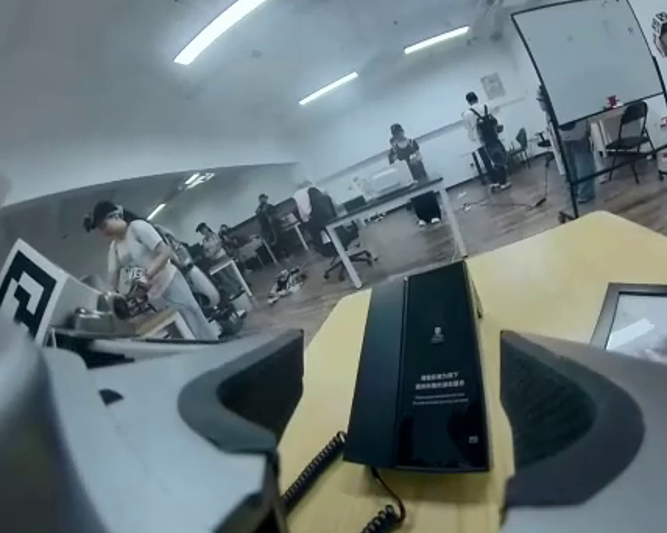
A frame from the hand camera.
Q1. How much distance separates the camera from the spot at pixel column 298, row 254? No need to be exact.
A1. 4.83 metres

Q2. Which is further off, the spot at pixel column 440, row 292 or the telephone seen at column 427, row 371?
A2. the spot at pixel column 440, row 292

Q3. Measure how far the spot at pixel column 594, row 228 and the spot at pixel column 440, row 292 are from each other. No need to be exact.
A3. 0.33 metres

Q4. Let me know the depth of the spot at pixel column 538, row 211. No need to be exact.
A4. 1.74 metres

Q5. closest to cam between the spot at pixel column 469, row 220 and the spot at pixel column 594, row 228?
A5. the spot at pixel column 594, row 228

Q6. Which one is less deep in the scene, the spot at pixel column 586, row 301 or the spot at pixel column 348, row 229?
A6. the spot at pixel column 586, row 301

